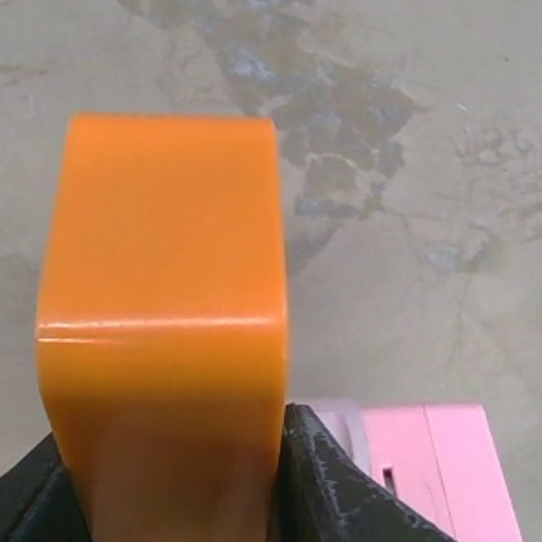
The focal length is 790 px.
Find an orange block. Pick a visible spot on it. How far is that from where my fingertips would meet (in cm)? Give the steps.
Where the fingertips would meet: at (196, 416), depth ≈ 14.8 cm
Orange block: at (163, 262), depth ≈ 9.8 cm
Forward = object depth - fingertip depth = 9.8 - 14.8 = -5.0 cm
Right of the fingertips ≈ -0.1 cm
Down from the fingertips ≈ -2.7 cm
Distance = √(forward² + right² + down²) = √((-5.0)² + (-0.1)² + (-2.7)²) = 5.7 cm
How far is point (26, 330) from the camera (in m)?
0.31
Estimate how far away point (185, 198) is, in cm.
10.4
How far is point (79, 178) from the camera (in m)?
0.11
